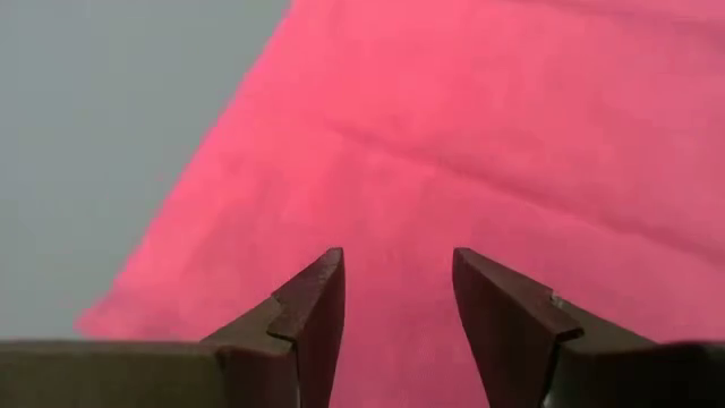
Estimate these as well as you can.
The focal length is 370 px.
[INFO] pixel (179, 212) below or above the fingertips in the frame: above
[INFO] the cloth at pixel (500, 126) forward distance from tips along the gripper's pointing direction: 7.3 centimeters
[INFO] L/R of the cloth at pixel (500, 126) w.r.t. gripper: right
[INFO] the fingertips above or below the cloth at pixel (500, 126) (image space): below
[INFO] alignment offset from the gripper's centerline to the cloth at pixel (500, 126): right by 5.1 centimeters, up by 3.3 centimeters
